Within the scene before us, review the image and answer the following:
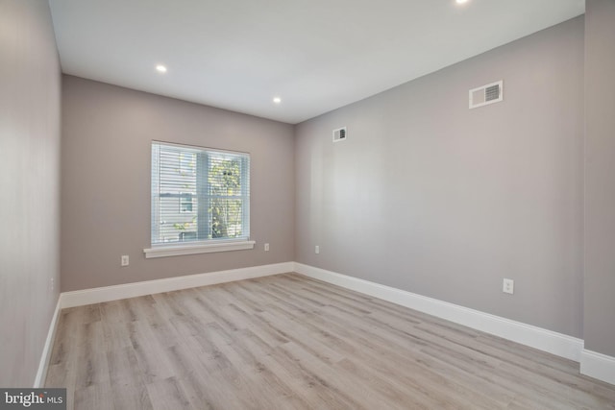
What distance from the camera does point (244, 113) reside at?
4.70 meters

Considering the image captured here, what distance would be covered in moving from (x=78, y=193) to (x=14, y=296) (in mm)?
2588

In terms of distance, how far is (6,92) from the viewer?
114cm

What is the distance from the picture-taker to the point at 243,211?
15.6 ft

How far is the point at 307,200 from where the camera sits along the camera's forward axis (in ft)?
16.4

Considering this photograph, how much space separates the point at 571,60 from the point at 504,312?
2167mm

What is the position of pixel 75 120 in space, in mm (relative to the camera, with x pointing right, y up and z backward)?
(-2701, 984, -3359)

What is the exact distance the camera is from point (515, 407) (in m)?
1.70

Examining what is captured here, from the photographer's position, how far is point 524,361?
221 centimetres

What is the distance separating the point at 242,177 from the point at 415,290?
3085 mm

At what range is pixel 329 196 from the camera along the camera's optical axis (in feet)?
14.9

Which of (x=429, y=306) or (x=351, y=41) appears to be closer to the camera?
(x=351, y=41)

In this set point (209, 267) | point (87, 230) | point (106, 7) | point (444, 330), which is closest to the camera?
point (106, 7)

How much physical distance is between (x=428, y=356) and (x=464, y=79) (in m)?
2.63

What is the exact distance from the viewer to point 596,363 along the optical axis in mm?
1984

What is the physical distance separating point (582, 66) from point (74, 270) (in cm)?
526

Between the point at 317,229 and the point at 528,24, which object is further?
the point at 317,229

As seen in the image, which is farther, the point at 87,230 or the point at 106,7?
the point at 87,230

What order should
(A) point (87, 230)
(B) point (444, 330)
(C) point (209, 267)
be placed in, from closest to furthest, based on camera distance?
(B) point (444, 330) → (A) point (87, 230) → (C) point (209, 267)

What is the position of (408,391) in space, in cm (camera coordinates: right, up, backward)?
(65, -119, -184)

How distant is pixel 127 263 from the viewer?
3.67 m

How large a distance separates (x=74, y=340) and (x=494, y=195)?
3.98m

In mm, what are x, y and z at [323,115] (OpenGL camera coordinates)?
(257, 1449, -4680)
